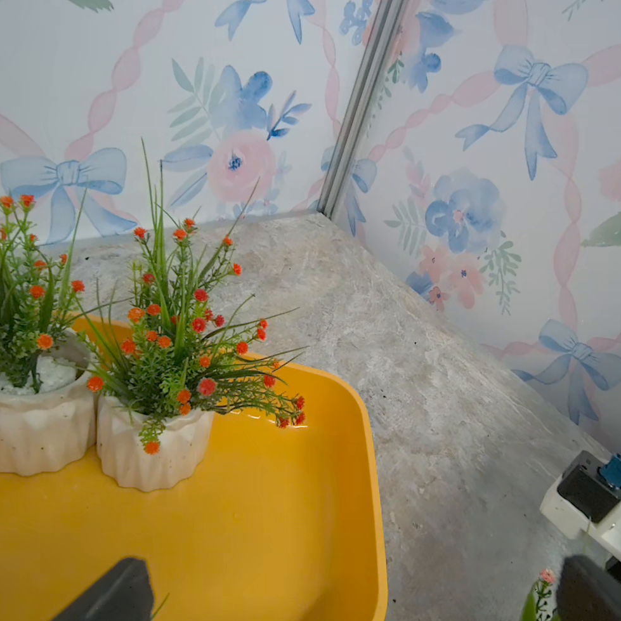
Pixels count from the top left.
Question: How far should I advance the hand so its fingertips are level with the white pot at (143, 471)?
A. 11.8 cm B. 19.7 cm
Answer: B. 19.7 cm

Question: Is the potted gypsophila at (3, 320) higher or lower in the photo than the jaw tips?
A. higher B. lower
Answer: A. higher

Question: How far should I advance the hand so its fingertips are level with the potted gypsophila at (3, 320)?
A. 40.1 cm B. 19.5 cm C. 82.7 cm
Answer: B. 19.5 cm

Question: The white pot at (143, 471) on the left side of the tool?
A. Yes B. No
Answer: A. Yes

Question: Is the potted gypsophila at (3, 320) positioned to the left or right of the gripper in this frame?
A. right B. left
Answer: B. left

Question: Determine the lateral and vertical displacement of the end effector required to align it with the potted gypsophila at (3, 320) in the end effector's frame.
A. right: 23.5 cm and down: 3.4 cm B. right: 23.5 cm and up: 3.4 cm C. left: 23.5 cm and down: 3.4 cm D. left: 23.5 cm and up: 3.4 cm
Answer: C. left: 23.5 cm and down: 3.4 cm

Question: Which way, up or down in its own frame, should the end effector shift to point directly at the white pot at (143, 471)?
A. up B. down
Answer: B. down

